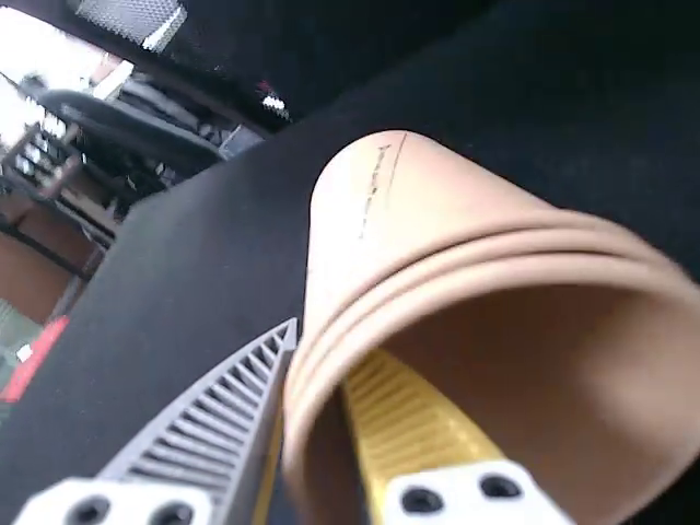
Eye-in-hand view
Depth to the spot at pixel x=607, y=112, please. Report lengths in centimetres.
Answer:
17.8 centimetres
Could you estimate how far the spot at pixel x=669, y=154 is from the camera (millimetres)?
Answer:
151 millimetres
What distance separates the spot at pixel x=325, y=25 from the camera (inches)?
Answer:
12.8 inches
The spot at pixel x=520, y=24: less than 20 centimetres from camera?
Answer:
No
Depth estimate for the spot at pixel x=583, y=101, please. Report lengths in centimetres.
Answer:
18.8 centimetres
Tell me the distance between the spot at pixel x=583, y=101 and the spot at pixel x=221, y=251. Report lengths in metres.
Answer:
0.207 metres
